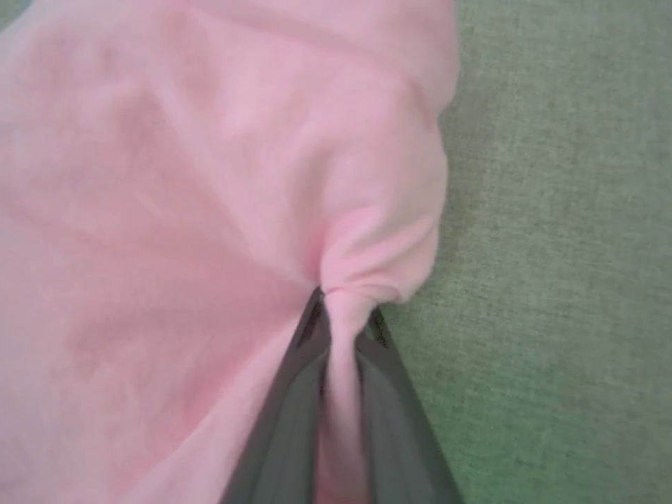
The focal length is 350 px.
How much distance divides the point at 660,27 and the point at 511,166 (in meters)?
0.085

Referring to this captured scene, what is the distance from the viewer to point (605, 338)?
95 millimetres

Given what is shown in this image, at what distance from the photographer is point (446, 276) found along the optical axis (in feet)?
0.343

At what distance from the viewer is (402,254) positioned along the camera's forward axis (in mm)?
92

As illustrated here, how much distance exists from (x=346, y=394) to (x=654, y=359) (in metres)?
0.089

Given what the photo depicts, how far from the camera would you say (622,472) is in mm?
88

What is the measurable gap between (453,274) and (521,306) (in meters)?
0.021

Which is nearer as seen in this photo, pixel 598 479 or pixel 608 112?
pixel 598 479

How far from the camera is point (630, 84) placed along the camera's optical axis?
112 mm

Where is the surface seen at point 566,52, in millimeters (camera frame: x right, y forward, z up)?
(82, 118, 71)

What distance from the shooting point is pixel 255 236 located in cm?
10.8

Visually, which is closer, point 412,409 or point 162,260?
point 412,409

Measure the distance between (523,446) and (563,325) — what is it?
36 mm

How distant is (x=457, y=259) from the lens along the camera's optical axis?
0.344ft

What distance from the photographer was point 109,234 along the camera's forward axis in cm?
10.9

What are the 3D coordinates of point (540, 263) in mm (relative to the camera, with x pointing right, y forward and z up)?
(61, 101, -3)
